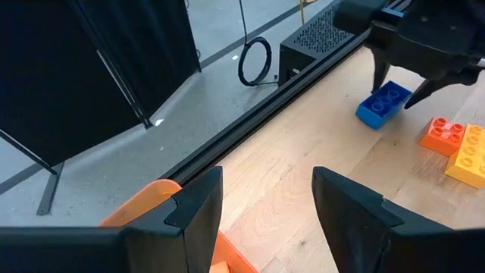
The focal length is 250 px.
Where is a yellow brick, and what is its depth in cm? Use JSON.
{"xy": [465, 167], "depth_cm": 23.9}
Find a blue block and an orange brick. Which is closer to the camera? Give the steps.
Blue block: at (380, 107), depth ≈ 28.6 cm
Orange brick: at (442, 139), depth ≈ 25.9 cm
Compare the depths: 25.9 < 28.6
Answer: orange brick
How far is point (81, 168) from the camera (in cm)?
126.4
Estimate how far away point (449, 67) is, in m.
0.183
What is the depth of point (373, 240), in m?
0.063
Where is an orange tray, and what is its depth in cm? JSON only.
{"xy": [162, 188], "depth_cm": 20.4}
